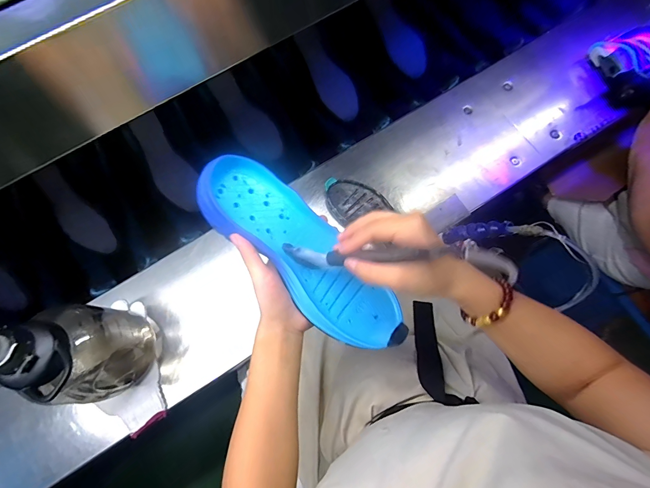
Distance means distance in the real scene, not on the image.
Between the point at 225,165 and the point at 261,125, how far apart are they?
1.309 ft

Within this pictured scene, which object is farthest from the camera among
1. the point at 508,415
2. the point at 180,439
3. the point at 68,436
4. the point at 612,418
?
the point at 180,439

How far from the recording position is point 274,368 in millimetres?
338

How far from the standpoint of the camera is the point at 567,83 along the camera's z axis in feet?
2.640

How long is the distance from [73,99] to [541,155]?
89.5 cm

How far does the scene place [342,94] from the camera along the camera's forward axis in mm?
729

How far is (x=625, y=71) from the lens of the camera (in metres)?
0.717

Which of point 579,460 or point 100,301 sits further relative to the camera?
point 100,301

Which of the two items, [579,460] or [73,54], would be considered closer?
[579,460]

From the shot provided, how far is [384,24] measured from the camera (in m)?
0.726

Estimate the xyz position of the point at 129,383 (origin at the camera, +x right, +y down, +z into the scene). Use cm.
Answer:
(-30.0, 21.4, 50.7)

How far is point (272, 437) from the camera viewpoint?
0.321 m

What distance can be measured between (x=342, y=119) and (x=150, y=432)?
1250 mm

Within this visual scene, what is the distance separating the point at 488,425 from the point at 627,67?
868mm

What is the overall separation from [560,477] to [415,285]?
0.154m

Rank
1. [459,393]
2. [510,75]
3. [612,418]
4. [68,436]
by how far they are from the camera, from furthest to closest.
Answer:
1. [510,75]
2. [68,436]
3. [459,393]
4. [612,418]

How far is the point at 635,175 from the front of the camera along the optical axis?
2.371ft

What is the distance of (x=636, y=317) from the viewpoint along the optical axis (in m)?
0.857

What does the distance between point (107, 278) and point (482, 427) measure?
0.677 metres

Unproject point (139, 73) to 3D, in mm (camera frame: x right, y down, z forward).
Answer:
(-271, -250, 480)

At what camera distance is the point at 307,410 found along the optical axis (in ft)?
1.659

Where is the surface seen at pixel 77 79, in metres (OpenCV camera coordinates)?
(-0.434, -0.287, 0.573)

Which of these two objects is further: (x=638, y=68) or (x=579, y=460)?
(x=638, y=68)
